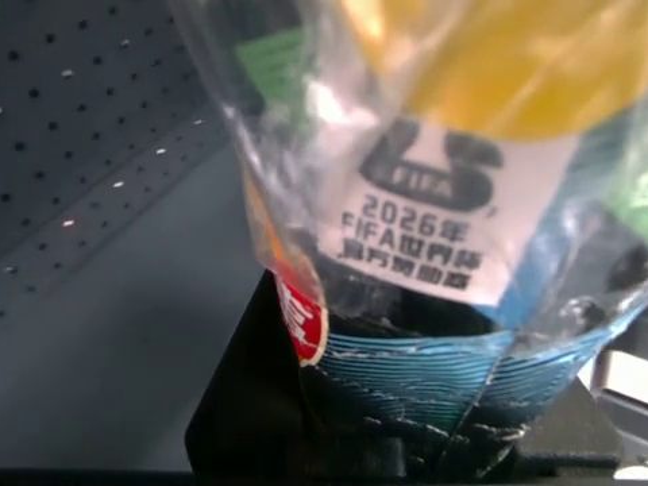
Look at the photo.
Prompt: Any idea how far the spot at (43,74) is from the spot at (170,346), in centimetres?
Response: 19.4 centimetres.

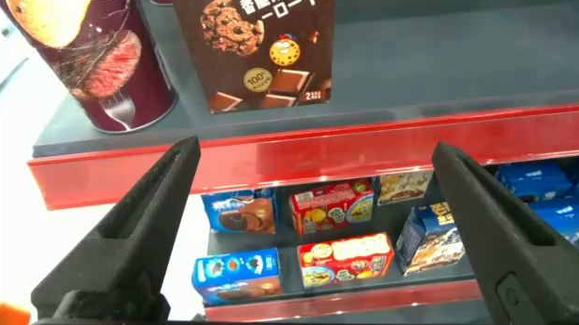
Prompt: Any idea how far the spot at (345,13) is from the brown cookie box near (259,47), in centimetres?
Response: 16.7 centimetres.

